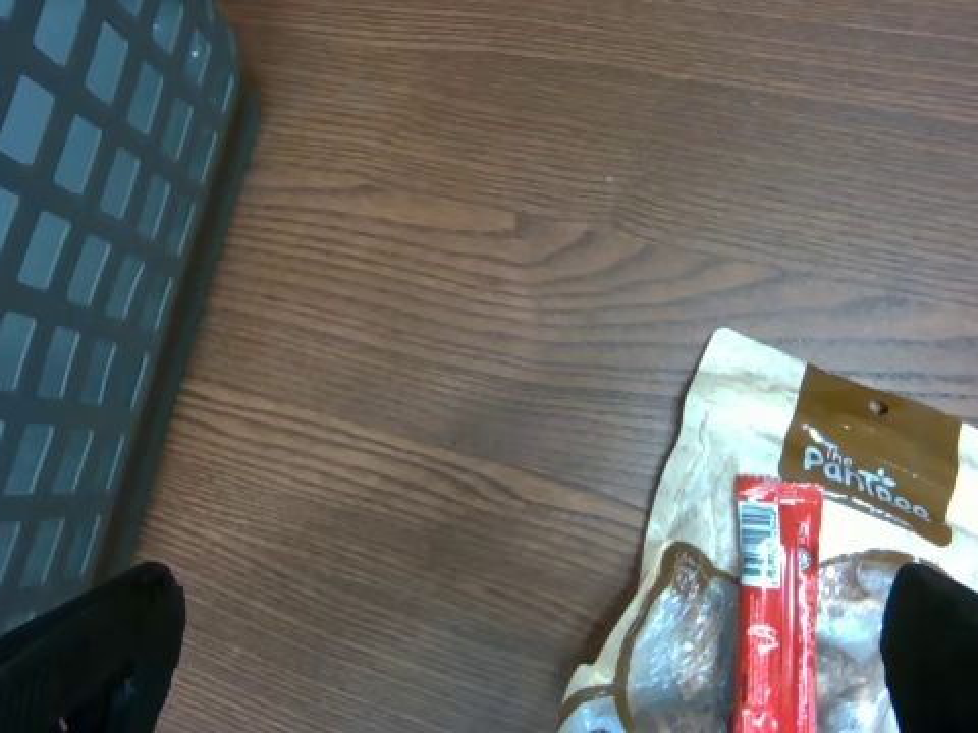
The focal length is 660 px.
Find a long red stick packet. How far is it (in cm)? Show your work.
Position in the image: (777, 501)
Endpoints: (740, 604), (815, 605)
Apparent size = √((815 - 740)² + (605 - 604)²) = 75 px
Real size ≈ 2.8 cm
Distance from the camera = focal length · real size / apparent size = 660 · 2.8 / 75 = 24.6 cm
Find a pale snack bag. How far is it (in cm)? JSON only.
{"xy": [940, 497], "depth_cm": 26.7}
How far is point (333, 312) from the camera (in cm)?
34.1
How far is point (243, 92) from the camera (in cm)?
35.0
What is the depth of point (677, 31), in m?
0.344
